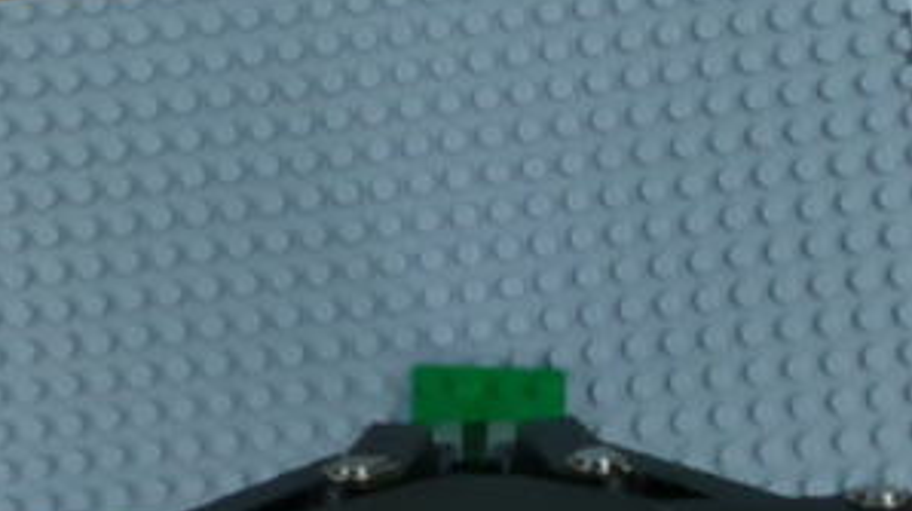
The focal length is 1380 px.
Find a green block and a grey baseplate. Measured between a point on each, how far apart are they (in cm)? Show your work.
Green block: at (463, 393), depth: about 27.8 cm
Grey baseplate: at (145, 206), depth: about 28.8 cm
Offset in the image plane: about 7.6 cm
Depth offset = 28.8 - 27.8 = 1.0 cm
Straight-line distance = sqrt(offset in the image plane^2 + depth offset^2) = sqrt(7.6^2 + 1.0^2) = 7.7 cm
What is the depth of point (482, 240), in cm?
28.4
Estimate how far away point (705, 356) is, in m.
0.281
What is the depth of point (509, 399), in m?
0.279
